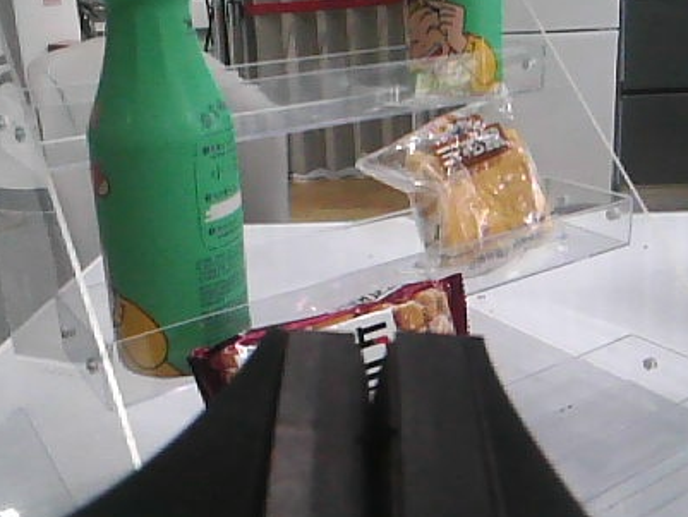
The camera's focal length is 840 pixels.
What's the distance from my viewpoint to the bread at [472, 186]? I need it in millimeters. 490mm
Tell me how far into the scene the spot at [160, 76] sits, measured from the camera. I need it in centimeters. 36.3cm
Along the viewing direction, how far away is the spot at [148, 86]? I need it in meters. 0.363m
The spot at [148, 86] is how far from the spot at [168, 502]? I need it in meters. 0.309m
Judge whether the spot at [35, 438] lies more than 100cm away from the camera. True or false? False
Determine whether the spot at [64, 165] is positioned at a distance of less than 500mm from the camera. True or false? True
